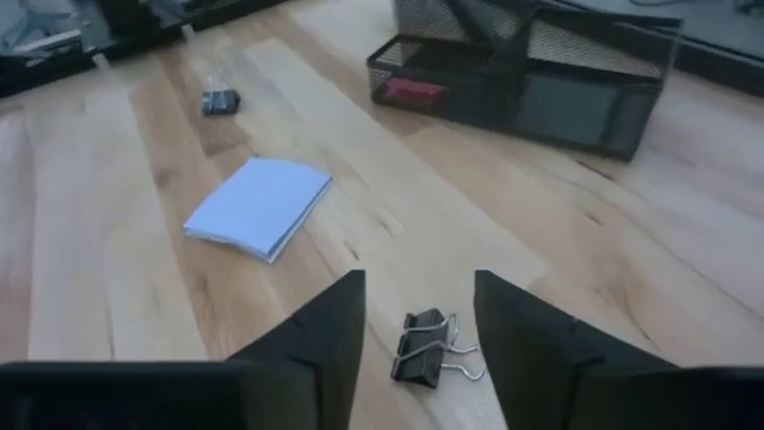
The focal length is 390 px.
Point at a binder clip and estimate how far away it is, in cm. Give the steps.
Position in the image: (425, 344)
Edges: (435, 387), (449, 315)
Size in pixels = sqrt((449 - 435)^2 + (387 - 315)^2) = 73 px
True size ≈ 3.5 cm
Depth = focal length * true size / size in pixels = 390 * 3.5 / 73 = 18.7 cm
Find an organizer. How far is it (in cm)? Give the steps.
Position in the image: (547, 75)
Edges: (397, 34), (660, 91)
Size in pixels = sqrt((660 - 397)^2 + (91 - 34)^2) = 269 px
True size ≈ 21.5 cm
Depth = focal length * true size / size in pixels = 390 * 21.5 / 269 = 31.2 cm
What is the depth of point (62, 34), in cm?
48.0
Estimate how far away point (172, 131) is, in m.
0.349
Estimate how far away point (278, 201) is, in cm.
26.5
